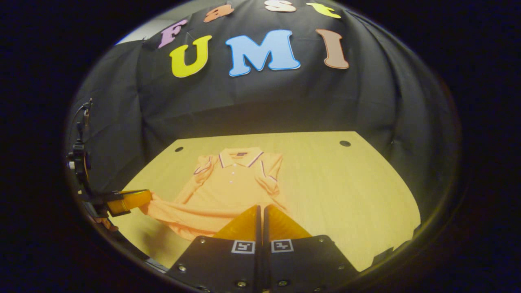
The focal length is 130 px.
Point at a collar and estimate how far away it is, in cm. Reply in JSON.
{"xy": [246, 161], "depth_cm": 44.3}
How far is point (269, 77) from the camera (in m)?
0.532
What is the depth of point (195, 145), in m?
0.617
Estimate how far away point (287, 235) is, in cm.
7.9
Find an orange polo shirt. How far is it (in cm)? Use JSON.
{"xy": [232, 183], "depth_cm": 36.1}
